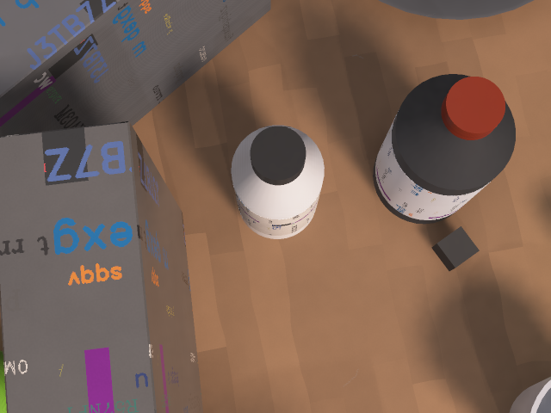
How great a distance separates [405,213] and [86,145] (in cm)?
25.9

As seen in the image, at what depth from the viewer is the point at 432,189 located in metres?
0.478

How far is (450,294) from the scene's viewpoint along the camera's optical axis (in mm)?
566

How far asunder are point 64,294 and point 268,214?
0.163 metres

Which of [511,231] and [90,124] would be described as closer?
[90,124]

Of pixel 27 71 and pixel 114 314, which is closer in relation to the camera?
pixel 114 314

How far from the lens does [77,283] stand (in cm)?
35.1

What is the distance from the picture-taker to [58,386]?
343mm

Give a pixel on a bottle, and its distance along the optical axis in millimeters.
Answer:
[443, 147], 449 millimeters

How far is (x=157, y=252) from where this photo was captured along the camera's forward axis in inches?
16.02

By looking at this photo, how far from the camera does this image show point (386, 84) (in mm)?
594

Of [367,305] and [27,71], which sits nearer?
[27,71]

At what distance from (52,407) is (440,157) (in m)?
0.237

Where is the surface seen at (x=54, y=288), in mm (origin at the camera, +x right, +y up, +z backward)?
(-91, -34, -350)

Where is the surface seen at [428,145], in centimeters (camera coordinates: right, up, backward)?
(8.2, 3.3, -45.5)

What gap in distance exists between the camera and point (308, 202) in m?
0.487

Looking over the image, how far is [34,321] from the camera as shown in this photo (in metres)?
0.348

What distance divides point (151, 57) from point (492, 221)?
253 millimetres
